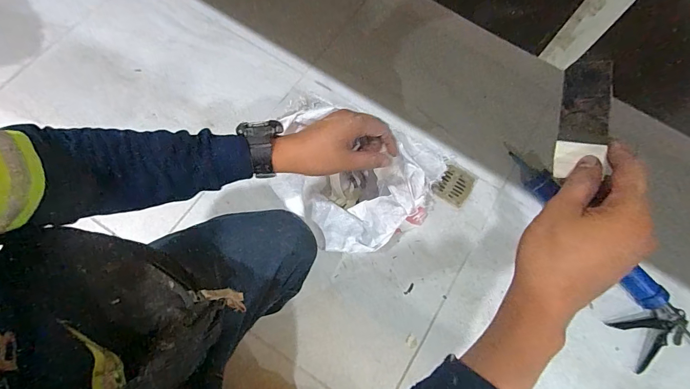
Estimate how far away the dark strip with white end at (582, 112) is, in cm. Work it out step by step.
Edge pixels: (570, 66), (567, 176)
Actual span: about 9.0 cm
Span in the image = sqrt((570 - 567)^2 + (176 - 66)^2) = 110 px
Focal length: about 360 px
Depth = focal length * actual span / span in the image = 360 * 9.0 / 110 = 29.5 cm
